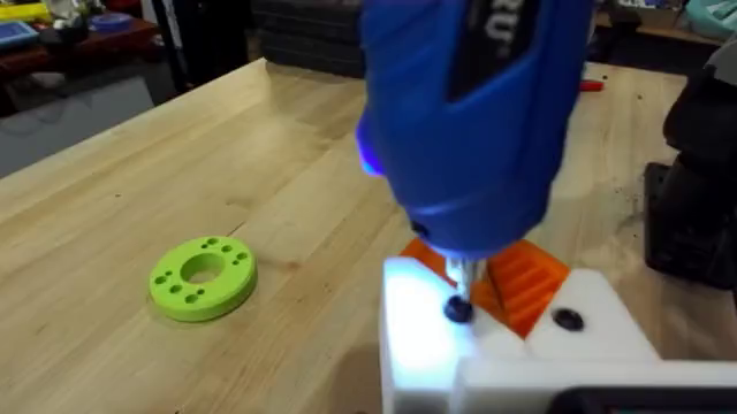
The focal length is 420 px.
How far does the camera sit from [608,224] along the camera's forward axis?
0.448 meters

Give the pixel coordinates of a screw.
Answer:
(457, 309)

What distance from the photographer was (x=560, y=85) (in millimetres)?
99

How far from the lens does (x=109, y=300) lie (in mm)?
367

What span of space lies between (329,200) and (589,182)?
0.315m

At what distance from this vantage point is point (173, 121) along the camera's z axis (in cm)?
63.9

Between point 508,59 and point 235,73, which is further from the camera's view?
point 235,73

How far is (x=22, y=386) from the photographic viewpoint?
304mm

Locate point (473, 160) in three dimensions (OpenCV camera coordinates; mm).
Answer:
(26, -12, 102)

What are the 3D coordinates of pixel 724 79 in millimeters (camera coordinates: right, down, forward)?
(275, -101, 321)

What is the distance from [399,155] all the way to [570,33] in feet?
0.157

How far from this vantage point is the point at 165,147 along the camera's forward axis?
575 mm

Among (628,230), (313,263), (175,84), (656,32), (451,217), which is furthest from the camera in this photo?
(175,84)

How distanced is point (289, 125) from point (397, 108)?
21.56 inches

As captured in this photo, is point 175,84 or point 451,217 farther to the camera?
point 175,84

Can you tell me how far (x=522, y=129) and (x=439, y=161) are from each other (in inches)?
0.81

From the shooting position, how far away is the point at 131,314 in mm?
354

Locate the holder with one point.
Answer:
[438,344]

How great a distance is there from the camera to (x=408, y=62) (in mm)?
99
